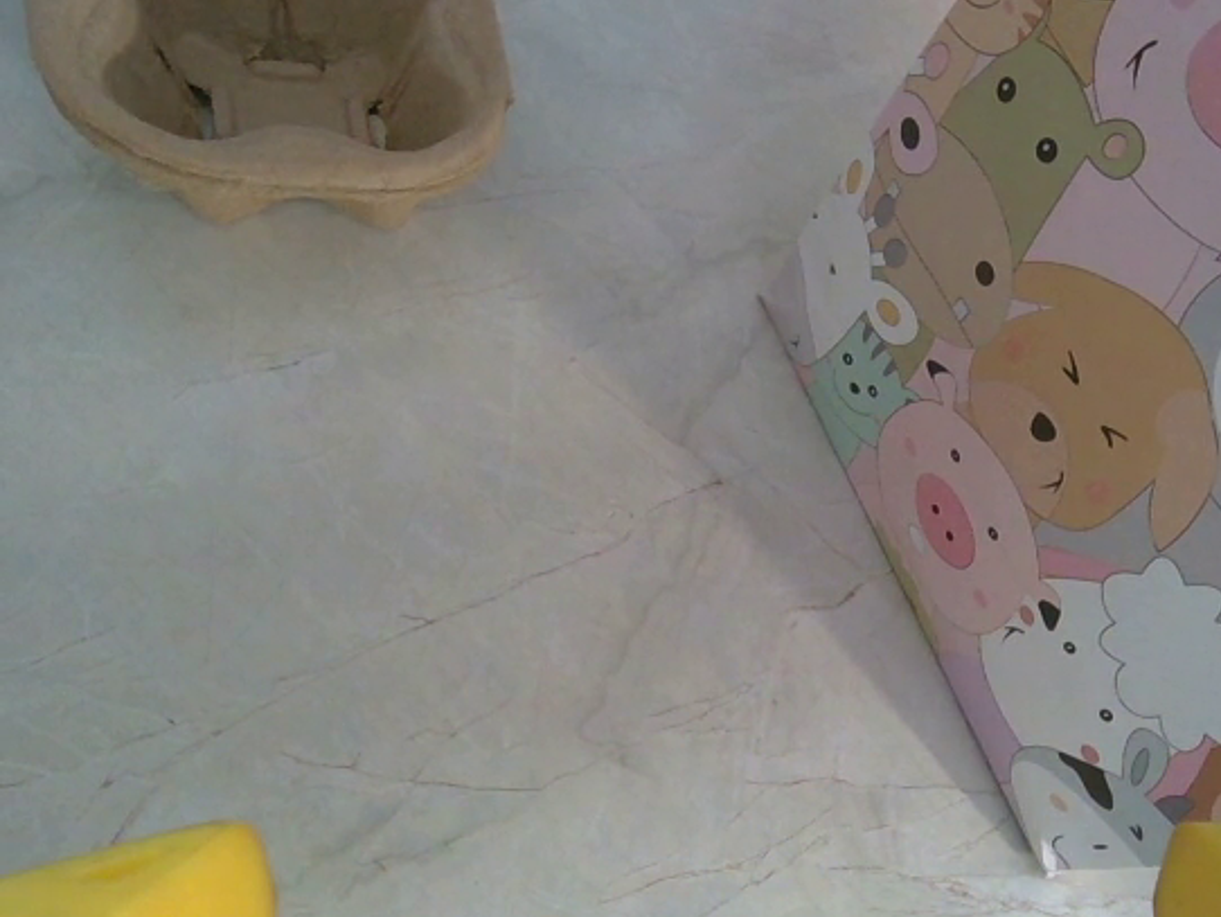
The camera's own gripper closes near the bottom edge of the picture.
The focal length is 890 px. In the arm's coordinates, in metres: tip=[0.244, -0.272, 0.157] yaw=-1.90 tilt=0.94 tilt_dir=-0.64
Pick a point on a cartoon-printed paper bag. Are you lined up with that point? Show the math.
Cartoon-printed paper bag: at (1109, 316)
Spot straight below the gripper: (485, 907)
Gap right in the image ≈ 0.103 m
Gap up in the image ≈ 0.117 m
Image right, in the arm's axes = (cos(yaw), sin(yaw)) = (cos(-1.90), sin(-1.90)) = (-0.323, -0.946)
Image up, in the arm's axes = (-sin(yaw), cos(yaw)) = (0.946, -0.323)
Move = gap right × image right + gap up × image up = 0.103 × (-0.323, -0.946) + 0.117 × (0.946, -0.323) = (0.077, -0.135) m
New position = tip + move = (0.244, -0.272) + (0.077, -0.135) = (0.321, -0.407) m
Distance to move = √(0.077² + (-0.135)²) = 0.155 m
Lined up (within 0.02 m)? 0.155 ≥ 0.02, so no
